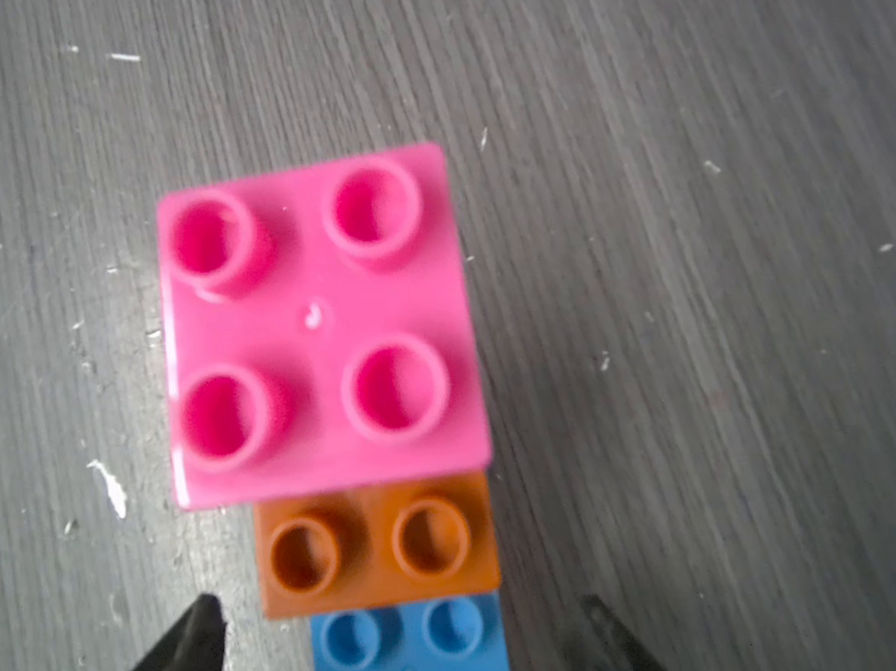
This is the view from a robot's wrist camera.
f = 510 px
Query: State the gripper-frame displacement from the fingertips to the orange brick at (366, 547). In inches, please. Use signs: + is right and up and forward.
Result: (-0.3, +1.4, -0.6)
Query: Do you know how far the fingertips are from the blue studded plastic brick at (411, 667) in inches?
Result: 0.8
